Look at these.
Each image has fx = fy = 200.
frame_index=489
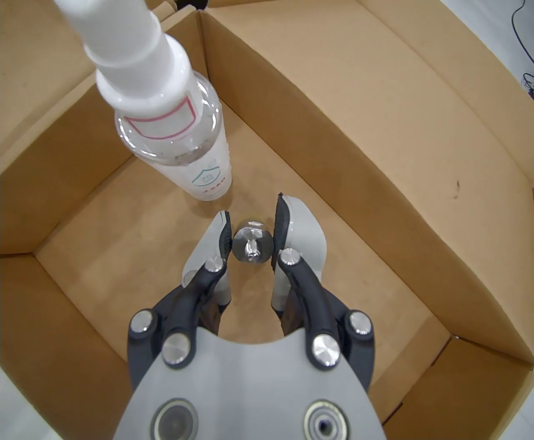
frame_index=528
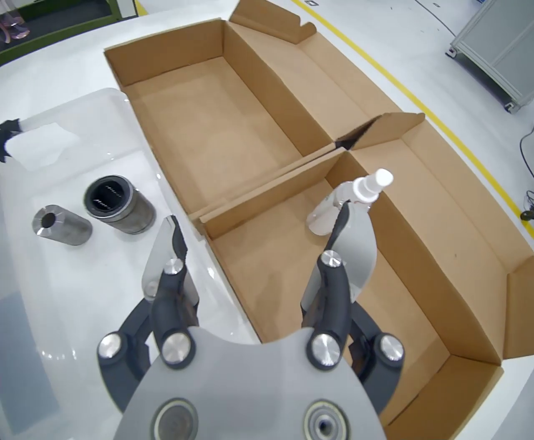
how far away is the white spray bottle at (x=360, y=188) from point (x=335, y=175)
Roughly 12.4 cm in a straight line.
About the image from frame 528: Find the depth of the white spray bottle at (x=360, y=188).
I'd say 18.2 cm.
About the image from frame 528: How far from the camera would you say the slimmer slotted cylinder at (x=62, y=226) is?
That's 21.5 cm.
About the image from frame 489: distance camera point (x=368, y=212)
Its depth is about 13.9 cm.
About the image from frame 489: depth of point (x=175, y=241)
16.0 cm.
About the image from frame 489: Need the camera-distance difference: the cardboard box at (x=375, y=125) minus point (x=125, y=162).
I'd say -4.7 cm.
